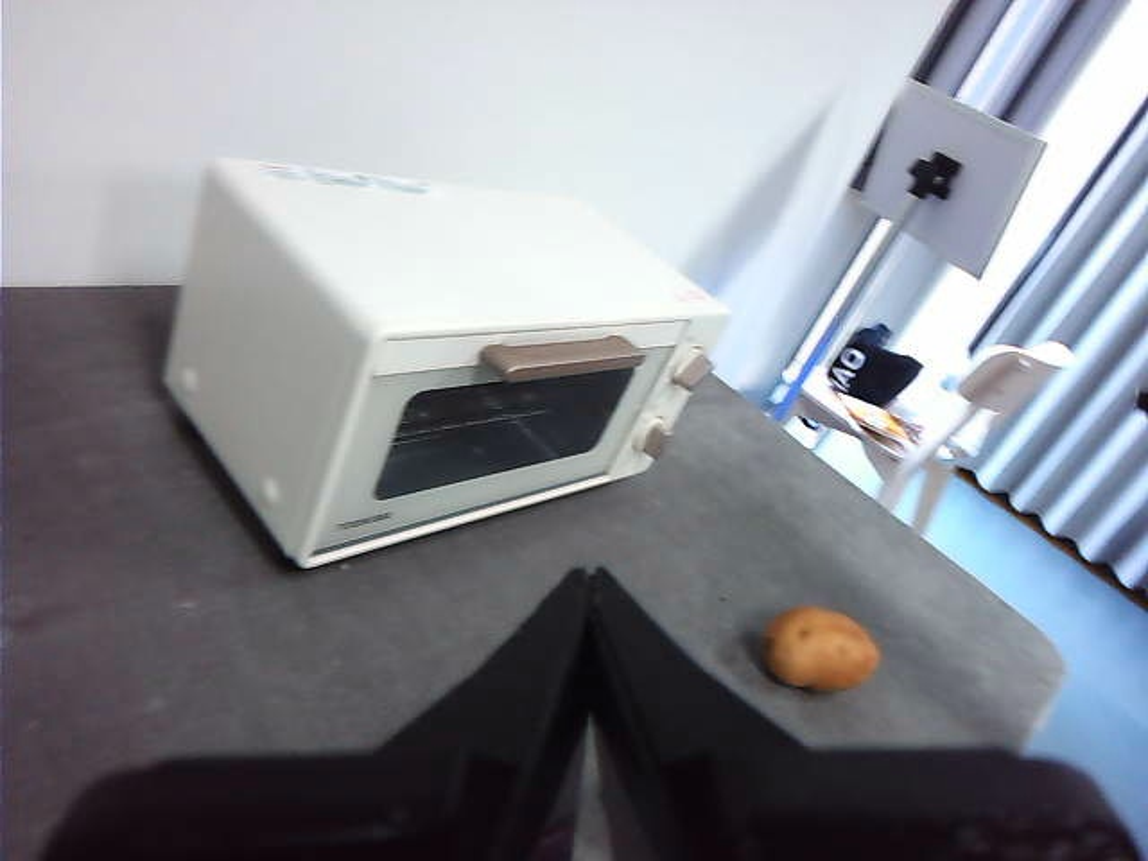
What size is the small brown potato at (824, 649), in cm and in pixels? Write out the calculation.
Actual span ≈ 9.2 cm
Endpoints: (763, 649), (879, 649)
Span in the image = 879 - 763 = 116 px
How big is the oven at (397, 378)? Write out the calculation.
Actual span ≈ 40.4 cm
Endpoints: (169, 349), (678, 414)
Span in the image = √((678 - 169)² + (414 - 349)²) = 513 px
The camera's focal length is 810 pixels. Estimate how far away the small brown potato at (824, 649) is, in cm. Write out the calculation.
Depth = focal length × actual span / span in the image = 810 × 9.2 / 116 = 64.2 cm
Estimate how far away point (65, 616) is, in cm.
45.2
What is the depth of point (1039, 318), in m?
3.035
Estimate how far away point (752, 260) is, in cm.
152.0
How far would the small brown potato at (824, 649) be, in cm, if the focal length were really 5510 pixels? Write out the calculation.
Depth = focal length × actual span / span in the image = 5510 × 9.2 / 116 = 437.0 cm
